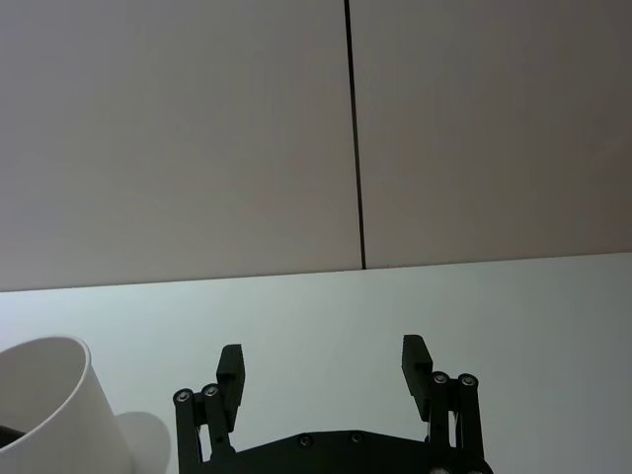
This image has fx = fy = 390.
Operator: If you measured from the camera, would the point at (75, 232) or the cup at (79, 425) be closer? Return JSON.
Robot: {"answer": "cup at (79, 425)"}
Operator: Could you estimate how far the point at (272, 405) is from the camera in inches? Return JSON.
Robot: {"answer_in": 13.0}
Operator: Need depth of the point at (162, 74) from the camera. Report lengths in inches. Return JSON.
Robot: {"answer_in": 14.3}
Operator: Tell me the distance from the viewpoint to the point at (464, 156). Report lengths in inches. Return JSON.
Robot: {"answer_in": 15.2}
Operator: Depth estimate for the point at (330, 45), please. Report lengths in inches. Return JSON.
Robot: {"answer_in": 13.3}
